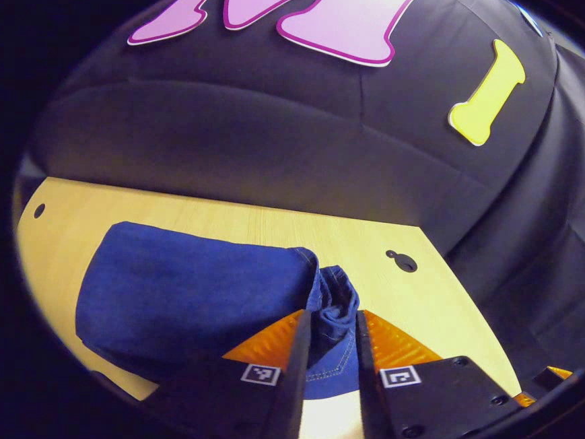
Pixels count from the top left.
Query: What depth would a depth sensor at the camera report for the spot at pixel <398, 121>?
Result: Around 256 mm.
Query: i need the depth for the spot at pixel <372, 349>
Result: Around 84 mm.
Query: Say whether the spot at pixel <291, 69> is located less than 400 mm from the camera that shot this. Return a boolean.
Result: True
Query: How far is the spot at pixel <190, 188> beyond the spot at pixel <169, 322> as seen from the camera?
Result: Around 162 mm.
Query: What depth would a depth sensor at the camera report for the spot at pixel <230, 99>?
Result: Around 218 mm.
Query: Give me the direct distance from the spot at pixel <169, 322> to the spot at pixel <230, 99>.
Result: Around 288 mm.
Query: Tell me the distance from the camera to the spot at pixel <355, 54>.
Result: Around 164 mm.
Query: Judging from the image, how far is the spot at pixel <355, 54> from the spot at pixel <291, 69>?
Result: Around 75 mm.
